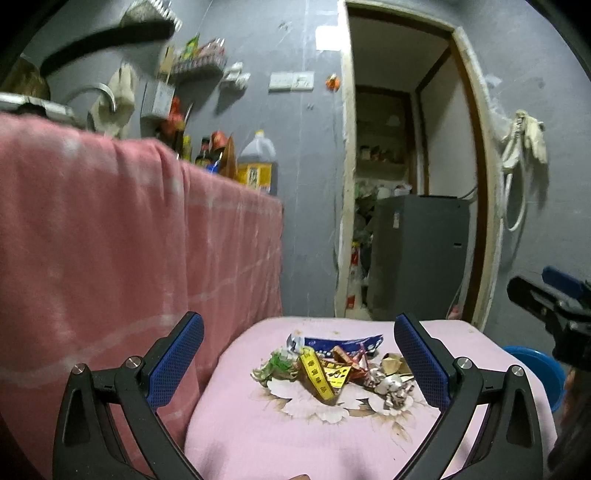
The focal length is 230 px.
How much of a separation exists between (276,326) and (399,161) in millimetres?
2091

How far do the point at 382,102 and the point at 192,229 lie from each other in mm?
2412

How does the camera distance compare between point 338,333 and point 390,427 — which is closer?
point 390,427

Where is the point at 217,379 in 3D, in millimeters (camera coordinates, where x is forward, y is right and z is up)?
(233, -98, -160)

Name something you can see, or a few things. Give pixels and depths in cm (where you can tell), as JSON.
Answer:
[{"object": "grey cabinet", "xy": [417, 254], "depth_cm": 112.1}, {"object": "blue basin", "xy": [536, 365]}, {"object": "pink cloth", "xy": [129, 239], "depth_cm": 11.6}, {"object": "pink cloth-covered table", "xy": [296, 439], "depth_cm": 14.9}]

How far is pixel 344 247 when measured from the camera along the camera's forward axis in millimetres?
800

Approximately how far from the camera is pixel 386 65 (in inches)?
55.42

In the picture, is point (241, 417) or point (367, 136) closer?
point (241, 417)

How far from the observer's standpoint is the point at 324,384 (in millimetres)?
204

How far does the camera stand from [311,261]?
2.643 ft

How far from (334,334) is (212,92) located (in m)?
0.986

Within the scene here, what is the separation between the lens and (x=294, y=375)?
23.6 centimetres

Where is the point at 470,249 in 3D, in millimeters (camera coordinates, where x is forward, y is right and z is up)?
(1084, 1057, 0)

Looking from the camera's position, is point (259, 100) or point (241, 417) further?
point (259, 100)

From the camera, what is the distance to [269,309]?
0.595m

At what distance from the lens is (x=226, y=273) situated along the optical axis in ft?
0.999

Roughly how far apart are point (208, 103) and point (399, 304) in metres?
1.389

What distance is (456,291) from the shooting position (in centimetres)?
113.4
